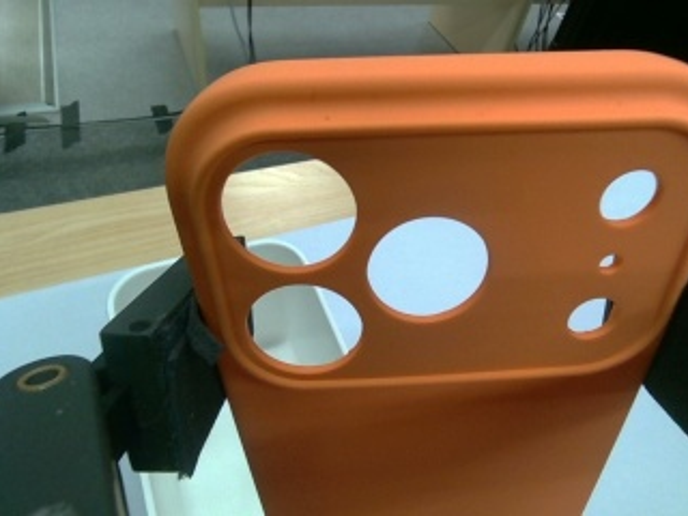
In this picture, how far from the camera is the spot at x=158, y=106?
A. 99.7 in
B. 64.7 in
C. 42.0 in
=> B. 64.7 in
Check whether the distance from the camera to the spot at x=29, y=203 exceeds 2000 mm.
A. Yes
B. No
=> B. No
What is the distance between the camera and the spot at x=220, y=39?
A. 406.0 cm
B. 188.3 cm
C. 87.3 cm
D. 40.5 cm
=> B. 188.3 cm
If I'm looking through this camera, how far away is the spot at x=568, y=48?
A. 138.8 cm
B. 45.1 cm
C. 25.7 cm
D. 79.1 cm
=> A. 138.8 cm
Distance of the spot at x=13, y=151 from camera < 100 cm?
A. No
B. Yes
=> A. No
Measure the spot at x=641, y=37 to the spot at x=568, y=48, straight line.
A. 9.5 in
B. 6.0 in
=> A. 9.5 in
